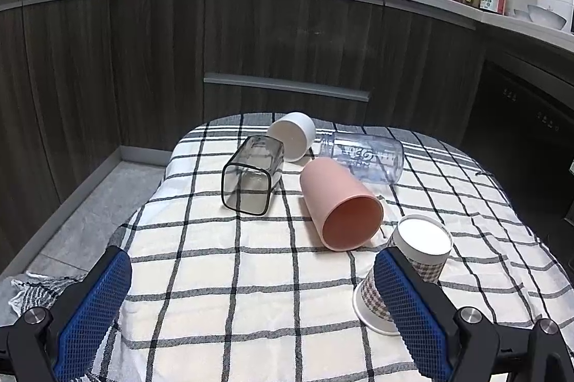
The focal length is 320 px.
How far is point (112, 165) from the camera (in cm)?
127.0
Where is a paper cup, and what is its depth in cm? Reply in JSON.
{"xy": [427, 249], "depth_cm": 20.4}
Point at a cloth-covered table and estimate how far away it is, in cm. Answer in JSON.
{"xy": [256, 328], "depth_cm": 24.1}
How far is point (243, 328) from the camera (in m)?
0.241
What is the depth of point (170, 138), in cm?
124.9
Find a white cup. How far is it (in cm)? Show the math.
Location: (293, 134)
Endpoints: (281, 116), (307, 153)
Apparent size = √((307 − 281)² + (153 − 116)²) = 45 px
Physical size ≈ 6.7 cm
Distance from the camera = focal length × physical size / apparent size = 320 × 6.7 / 45 = 47.6 cm
